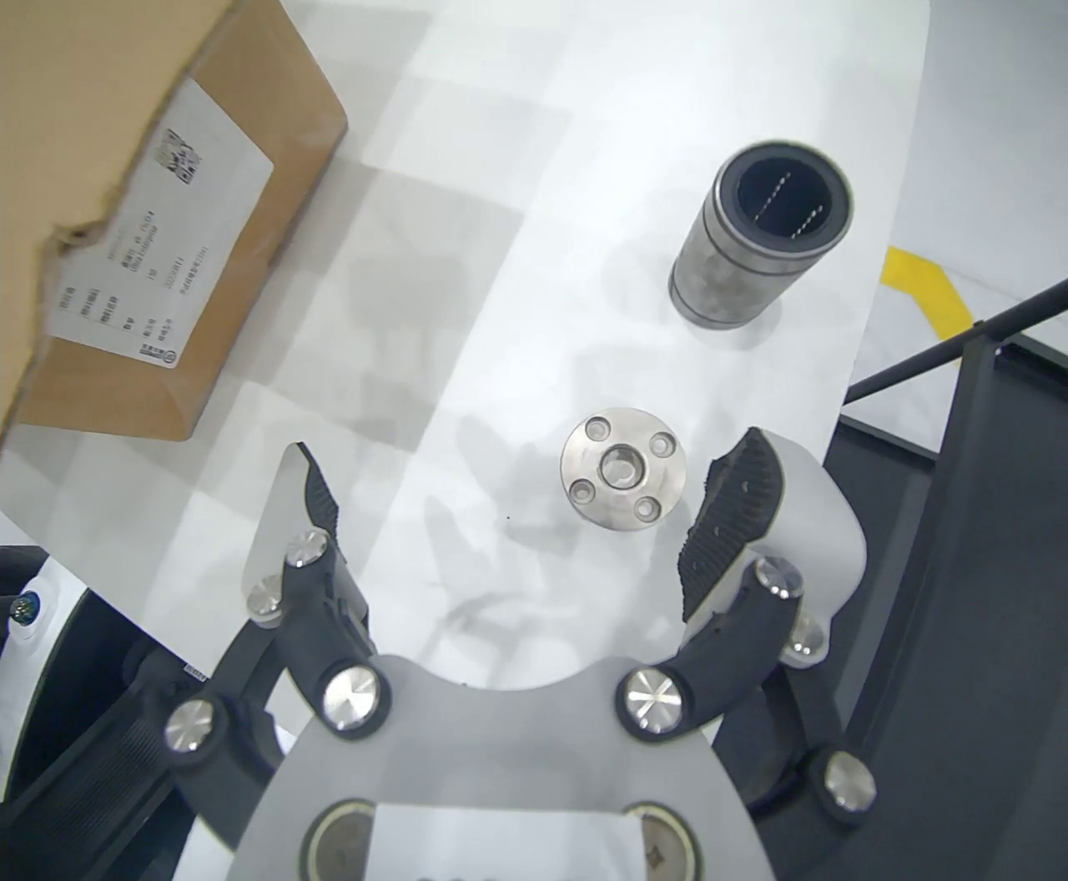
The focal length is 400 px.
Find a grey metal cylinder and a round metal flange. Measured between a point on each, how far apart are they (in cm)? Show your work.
Grey metal cylinder: pixel (777, 206), depth ~ 16.1 cm
Round metal flange: pixel (621, 463), depth ~ 19.6 cm
Difference across the image ~ 12.5 cm
Depth difference = 19.6 - 16.1 = 3.5 cm
Distance = sqrt(difference across the image**2 + depth difference**2) = sqrt(12.5**2 + 3.5**2) = 13.0 cm
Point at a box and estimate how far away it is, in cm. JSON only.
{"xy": [168, 142], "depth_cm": 16.3}
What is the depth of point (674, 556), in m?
0.195
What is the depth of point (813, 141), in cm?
21.7
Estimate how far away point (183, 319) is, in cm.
20.3
